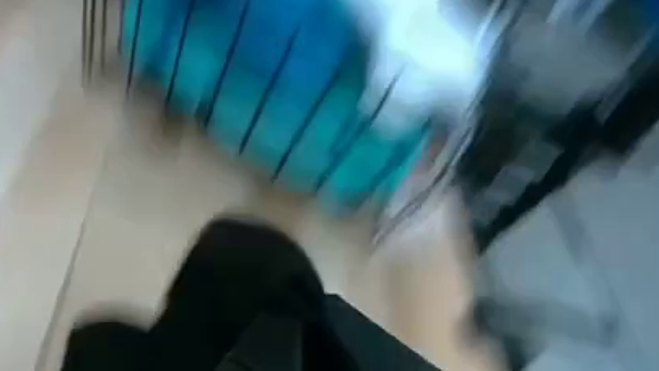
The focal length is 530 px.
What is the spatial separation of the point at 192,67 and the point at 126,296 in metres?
0.15

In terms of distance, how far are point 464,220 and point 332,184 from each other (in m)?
0.13

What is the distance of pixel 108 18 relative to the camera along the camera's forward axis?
389mm

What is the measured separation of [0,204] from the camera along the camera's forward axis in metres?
0.25

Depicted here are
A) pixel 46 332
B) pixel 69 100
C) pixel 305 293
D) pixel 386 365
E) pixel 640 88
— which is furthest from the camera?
pixel 640 88

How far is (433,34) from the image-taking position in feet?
1.06

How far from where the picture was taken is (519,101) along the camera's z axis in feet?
2.00

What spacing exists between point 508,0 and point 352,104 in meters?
0.24

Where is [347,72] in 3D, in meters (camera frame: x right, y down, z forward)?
(0.009, -0.065, 0.314)

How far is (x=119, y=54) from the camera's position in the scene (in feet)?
1.22

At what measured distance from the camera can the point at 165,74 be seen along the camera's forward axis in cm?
33.9

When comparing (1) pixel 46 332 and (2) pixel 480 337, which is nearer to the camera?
(1) pixel 46 332

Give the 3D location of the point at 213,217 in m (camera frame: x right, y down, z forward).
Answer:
(-0.071, 0.019, 0.314)

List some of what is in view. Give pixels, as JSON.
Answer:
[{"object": "black cloth", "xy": [217, 306]}]

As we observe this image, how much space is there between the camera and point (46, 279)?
9.37 inches

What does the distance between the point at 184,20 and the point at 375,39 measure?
4.44 inches

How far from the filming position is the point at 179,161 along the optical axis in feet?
1.08

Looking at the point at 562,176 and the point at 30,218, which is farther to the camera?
the point at 562,176
